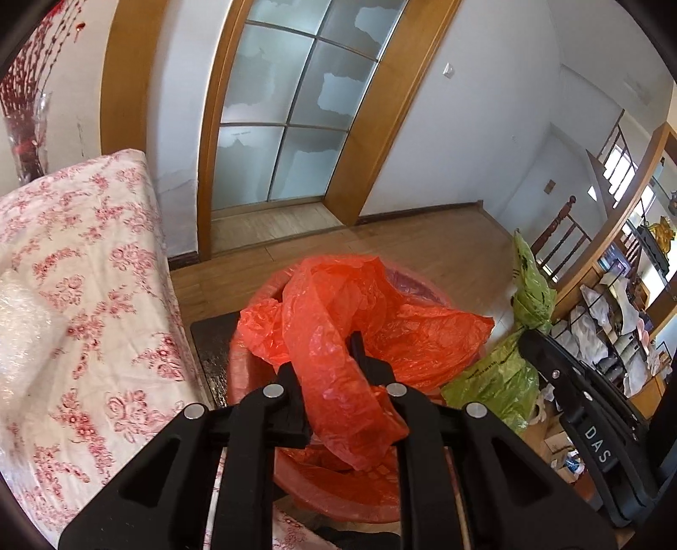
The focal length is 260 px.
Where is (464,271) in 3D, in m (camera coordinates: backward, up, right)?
(-1.941, 0.026, 1.029)

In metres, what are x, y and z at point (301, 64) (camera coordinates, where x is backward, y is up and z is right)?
(-0.957, 1.026, -0.177)

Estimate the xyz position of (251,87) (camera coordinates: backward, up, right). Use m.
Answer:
(-0.922, 0.862, -0.396)

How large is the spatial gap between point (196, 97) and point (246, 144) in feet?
1.864

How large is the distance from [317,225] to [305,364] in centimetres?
161.4

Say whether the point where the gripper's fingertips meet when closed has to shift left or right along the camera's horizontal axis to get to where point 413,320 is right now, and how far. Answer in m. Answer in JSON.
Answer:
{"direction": "right", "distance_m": 0.049}

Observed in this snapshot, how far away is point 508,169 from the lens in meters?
3.101

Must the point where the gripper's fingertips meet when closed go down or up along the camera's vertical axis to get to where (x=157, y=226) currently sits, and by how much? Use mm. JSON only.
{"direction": "up", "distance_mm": 96}

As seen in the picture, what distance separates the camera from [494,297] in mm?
1869

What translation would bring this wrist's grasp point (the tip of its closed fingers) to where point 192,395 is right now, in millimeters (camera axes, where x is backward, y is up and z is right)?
(-13, -47, -99)

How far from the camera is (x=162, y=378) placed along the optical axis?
0.141m

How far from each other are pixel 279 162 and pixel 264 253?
535 millimetres

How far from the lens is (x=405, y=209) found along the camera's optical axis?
2.116m

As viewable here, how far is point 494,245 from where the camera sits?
266.2cm

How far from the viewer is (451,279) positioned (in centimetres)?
177.9

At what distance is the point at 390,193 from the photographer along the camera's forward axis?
1.782 meters

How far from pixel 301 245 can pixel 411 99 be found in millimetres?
1044

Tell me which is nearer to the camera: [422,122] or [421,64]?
[421,64]

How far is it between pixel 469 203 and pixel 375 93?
238.1 centimetres

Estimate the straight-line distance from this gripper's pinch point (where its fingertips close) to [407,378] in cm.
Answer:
5.1

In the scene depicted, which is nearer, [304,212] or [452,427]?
[452,427]

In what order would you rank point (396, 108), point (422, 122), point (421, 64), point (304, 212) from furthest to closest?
1. point (304, 212)
2. point (422, 122)
3. point (396, 108)
4. point (421, 64)

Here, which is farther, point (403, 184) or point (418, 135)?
point (403, 184)

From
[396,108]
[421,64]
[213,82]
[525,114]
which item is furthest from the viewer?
[525,114]

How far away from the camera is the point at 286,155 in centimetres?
137.2

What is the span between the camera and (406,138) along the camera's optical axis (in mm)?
1406

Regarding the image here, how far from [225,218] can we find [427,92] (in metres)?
1.403
